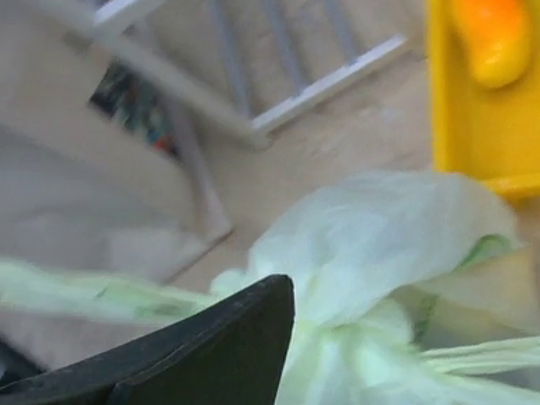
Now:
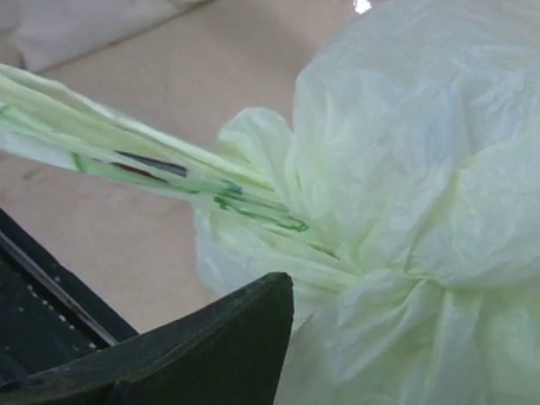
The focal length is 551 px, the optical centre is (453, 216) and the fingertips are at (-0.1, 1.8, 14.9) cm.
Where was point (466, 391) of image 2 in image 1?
[344, 393]
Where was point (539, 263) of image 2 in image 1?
[366, 305]
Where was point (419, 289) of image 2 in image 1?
[305, 333]
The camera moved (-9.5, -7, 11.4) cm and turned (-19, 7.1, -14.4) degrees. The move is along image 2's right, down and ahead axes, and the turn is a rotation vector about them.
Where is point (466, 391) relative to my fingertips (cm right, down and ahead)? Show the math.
Match in image 1: (344, 393)
Lens distortion: small
Corrected for the turn = (344, 393) rotated by (19, -7.1, 14.4) degrees = (259, 168)
Parallax in y = 168 - 391 = -223 px
Pixels from centre = 168 - 216 = -48 px
Depth = (focal length · move down - pixels from centre · move ahead) / parallax = (551 · (-7) - (-48) · 11.4) / (-223) = (-3857 - (-547.2)) / (-223) = -3309.8 / (-223) = 14.8 cm
Right of the camera = (x - centre x) · depth / focal length = (466 - 453) · 14.8 / 551 = 0.3 cm
Down from the camera = (y - centre y) · depth / focal length = (391 - 216) · 14.8 / 551 = 4.7 cm
Offset = (right, down, depth) - fingertips = (0.3, 4.7, 14.8) - (-0.1, 1.8, 14.9) = (0.4, 2.9, -0.1) cm
Between the fingers? maybe
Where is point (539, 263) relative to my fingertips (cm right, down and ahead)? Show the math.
Match in image 1: (366, 305)
Lens distortion: small
Corrected for the turn = (366, 305) rotated by (19, -7.1, 14.4) degrees = (296, 88)
Parallax in x = 296 - 539 = -243 px
Pixels from centre = 296 - 453 = -157 px
Depth = (focal length · move right - pixels from centre · move ahead) / parallax = (551 · (-9.5) - (-157) · 11.4) / (-243) = (-5234.5 - (-1789.8)) / (-243) = -3444.7 / (-243) = 14.2 cm
Right of the camera = (x - centre x) · depth / focal length = (539 - 453) · 14.2 / 551 = 2.2 cm
Down from the camera = (y - centre y) · depth / focal length = (263 - 216) · 14.2 / 551 = 1.2 cm
Offset = (right, down, depth) - fingertips = (2.2, 1.2, 14.2) - (-0.1, 1.8, 14.9) = (2.3, -0.6, -0.7) cm
Between the fingers? maybe
